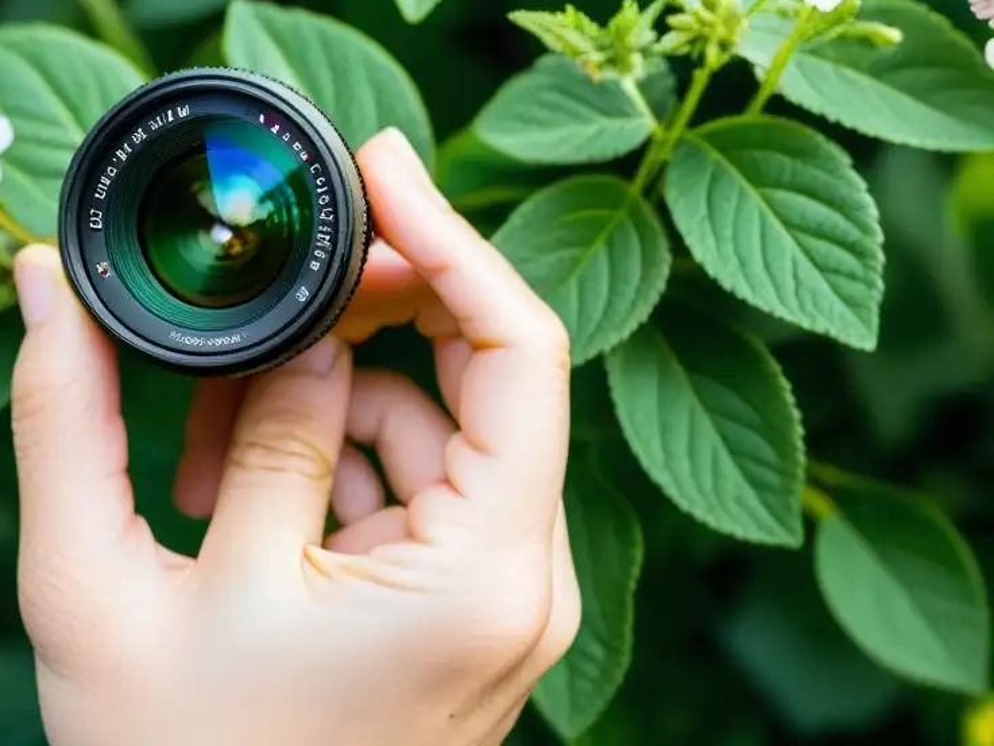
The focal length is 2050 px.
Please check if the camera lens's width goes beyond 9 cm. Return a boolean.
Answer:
false
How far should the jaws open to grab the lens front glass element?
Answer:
3.8 cm
